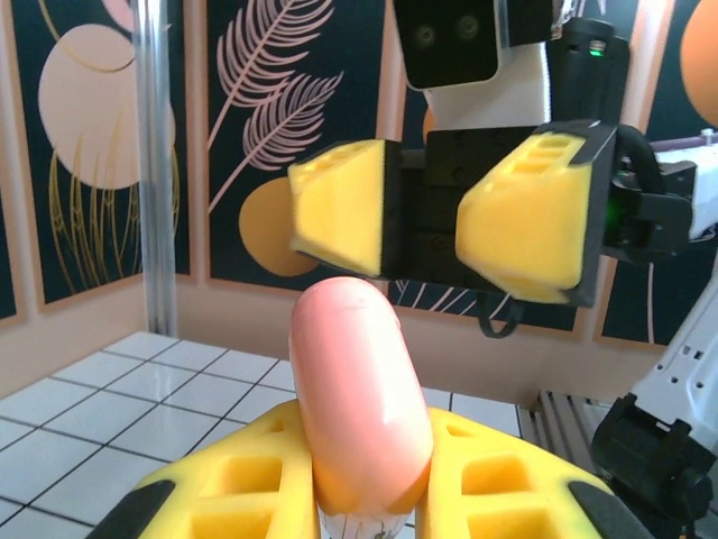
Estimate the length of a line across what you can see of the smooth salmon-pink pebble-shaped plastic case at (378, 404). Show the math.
Real size ≈ 2.0 cm
Opposite edges: (303, 419), (423, 396)
Size in pixels = √((423 − 303)² + (419 − 396)²) = 122 px
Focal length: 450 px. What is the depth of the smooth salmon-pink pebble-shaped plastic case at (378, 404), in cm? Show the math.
Distance = focal length × real size / size in pixels = 450 × 2.0 / 122 = 7.4 cm
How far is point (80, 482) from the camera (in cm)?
47.2
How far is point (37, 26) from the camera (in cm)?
59.0
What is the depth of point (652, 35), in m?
0.618
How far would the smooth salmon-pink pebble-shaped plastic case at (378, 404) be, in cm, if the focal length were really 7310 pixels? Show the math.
Distance = focal length × real size / size in pixels = 7310 × 2.0 / 122 = 119.8 cm
